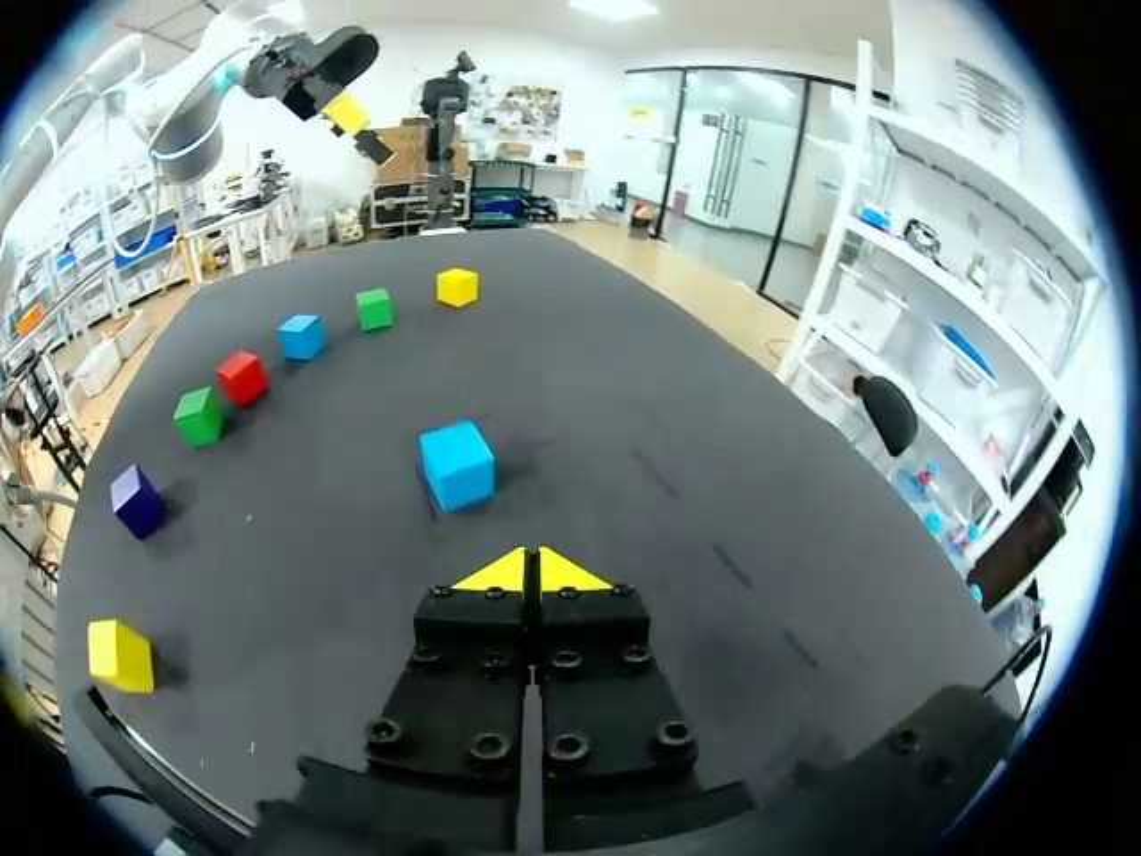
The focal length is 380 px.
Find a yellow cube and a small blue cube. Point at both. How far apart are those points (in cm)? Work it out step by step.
Yellow cube: pixel (457, 286), depth ≈ 35.9 cm
Small blue cube: pixel (457, 455), depth ≈ 18.1 cm
Offset across the image ≈ 15.8 cm
Depth offset = 35.9 - 18.1 = 17.8 cm
Total distance = √(offset across the image² + depth offset²) = √(15.8² + 17.8²) = 23.8 cm
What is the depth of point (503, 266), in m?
0.477
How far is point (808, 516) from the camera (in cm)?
20.4
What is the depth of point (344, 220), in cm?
288.5
